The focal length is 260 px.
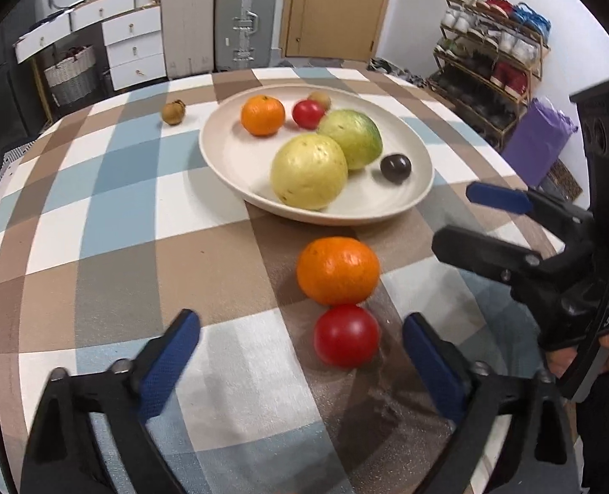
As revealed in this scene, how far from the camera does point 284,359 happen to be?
0.405ft

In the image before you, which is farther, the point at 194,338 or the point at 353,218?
the point at 353,218

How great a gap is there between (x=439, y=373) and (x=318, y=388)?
0.07 meters

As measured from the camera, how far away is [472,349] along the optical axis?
135 mm

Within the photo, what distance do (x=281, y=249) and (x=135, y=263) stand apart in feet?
0.31

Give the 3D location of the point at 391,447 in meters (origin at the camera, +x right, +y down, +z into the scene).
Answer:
(0.046, 0.106, 0.100)

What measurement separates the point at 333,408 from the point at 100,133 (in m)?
0.35

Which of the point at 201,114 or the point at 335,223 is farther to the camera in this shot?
the point at 201,114

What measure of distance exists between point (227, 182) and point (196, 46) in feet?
5.00

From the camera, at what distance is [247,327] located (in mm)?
130

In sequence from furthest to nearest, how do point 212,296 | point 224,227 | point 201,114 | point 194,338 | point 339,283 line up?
point 201,114
point 224,227
point 212,296
point 339,283
point 194,338

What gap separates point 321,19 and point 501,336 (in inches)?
90.85

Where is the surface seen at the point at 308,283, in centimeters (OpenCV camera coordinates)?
(0.2, 1.7, 12.1)

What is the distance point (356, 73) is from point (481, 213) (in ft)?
1.11

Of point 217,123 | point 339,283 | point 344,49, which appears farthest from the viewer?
point 344,49

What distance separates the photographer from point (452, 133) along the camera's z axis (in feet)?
1.00

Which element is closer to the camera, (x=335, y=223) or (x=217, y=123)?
(x=335, y=223)

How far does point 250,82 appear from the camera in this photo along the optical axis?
30.4cm

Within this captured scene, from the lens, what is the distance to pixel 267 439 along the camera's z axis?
98 millimetres

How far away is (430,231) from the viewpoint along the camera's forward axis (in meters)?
0.19

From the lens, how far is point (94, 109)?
0.25m

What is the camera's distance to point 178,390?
105mm

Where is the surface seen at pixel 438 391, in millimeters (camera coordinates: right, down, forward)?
(45, 49, 69)
